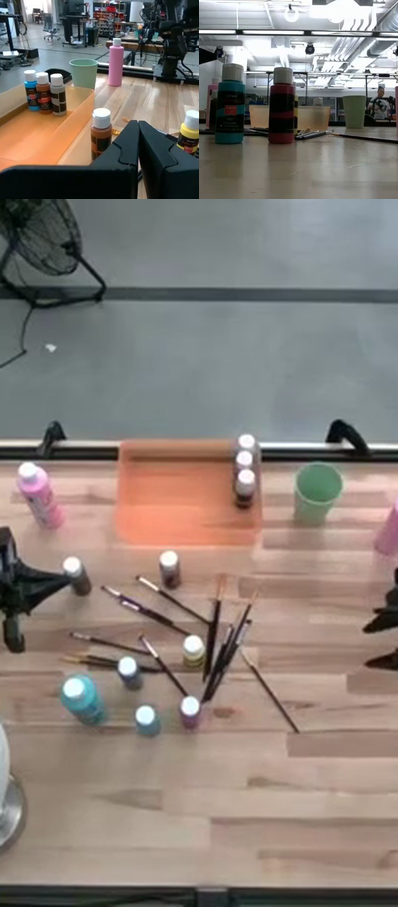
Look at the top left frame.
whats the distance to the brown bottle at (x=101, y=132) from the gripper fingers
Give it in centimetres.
16.4 cm

